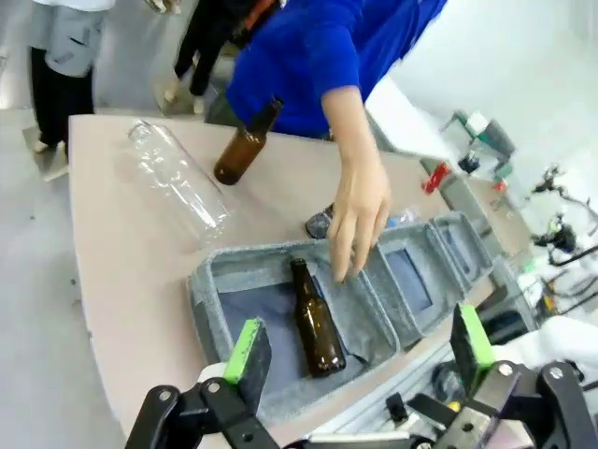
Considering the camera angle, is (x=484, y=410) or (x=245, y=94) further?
(x=245, y=94)

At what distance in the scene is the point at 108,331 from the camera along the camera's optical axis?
0.360m

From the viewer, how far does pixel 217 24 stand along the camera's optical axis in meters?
1.513

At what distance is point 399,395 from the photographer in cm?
75.3

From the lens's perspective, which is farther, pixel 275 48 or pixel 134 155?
pixel 275 48

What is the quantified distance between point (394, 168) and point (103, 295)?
37.91 inches

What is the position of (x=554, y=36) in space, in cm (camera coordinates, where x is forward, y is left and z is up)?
(214.2, -241.2, 182.6)

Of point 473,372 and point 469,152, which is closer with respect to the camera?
point 473,372

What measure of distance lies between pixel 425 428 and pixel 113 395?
75.8 centimetres

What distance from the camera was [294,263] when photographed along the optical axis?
54.7 cm

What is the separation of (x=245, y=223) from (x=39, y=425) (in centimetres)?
102.8

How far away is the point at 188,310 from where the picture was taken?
0.442m

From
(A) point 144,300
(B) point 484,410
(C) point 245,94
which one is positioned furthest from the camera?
(C) point 245,94

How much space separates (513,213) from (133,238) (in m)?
2.612

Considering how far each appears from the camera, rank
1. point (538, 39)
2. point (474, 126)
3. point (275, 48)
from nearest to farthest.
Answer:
point (275, 48)
point (474, 126)
point (538, 39)

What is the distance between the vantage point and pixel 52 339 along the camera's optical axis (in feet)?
3.063

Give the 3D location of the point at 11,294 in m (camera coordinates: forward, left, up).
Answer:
(0.902, 1.053, -0.237)

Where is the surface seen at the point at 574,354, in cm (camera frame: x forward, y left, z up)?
(64.7, -74.0, -33.7)

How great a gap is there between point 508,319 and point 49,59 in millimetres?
2911

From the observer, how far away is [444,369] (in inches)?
34.20

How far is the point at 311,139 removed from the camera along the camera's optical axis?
2.879 feet

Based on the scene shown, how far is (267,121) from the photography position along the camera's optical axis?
0.517 m

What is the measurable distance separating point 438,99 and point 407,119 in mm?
1437
